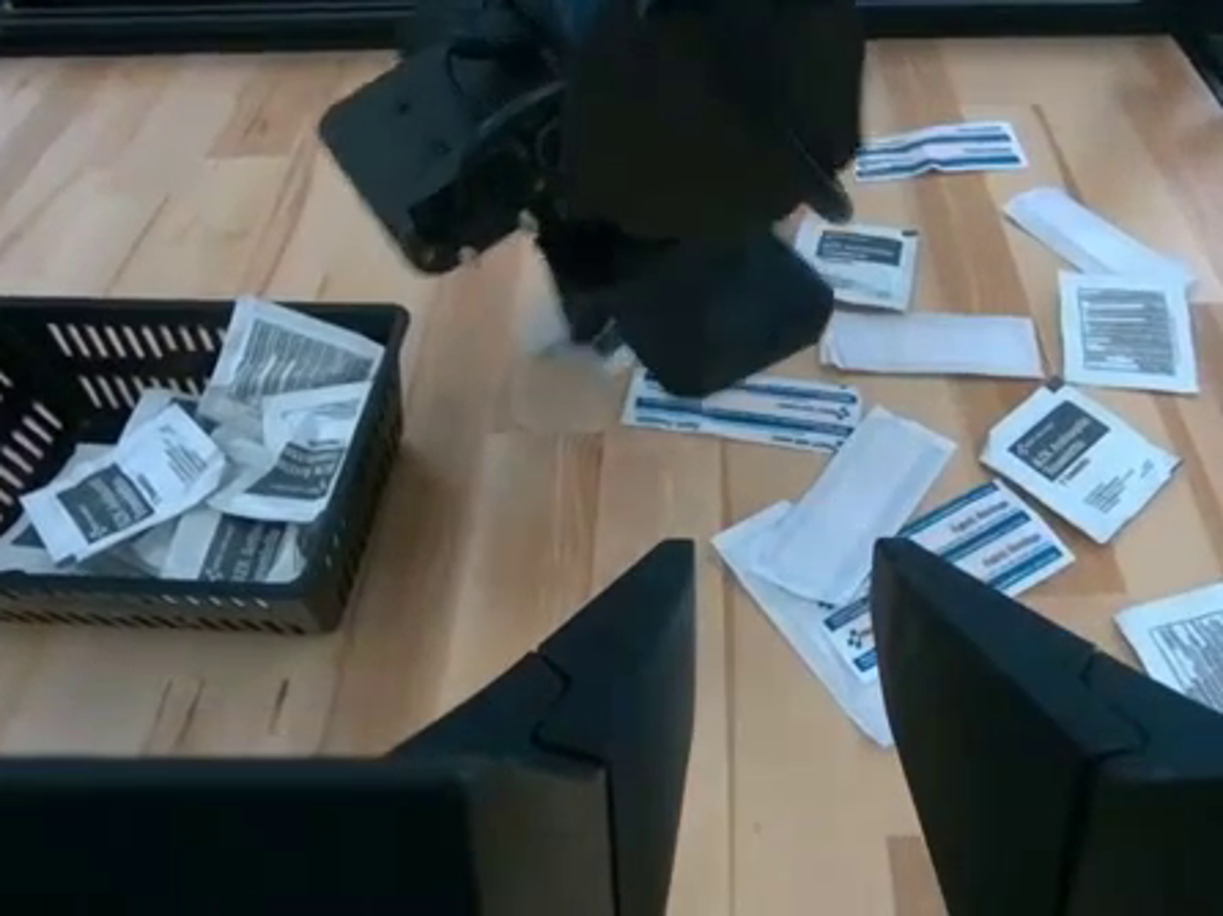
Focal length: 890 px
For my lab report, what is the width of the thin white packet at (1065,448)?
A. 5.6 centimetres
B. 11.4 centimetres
A
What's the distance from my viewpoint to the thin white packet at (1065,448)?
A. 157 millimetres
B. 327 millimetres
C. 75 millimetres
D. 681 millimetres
B
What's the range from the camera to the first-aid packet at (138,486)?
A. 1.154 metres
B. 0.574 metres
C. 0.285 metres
C
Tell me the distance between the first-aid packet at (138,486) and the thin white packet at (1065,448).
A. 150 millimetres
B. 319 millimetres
B
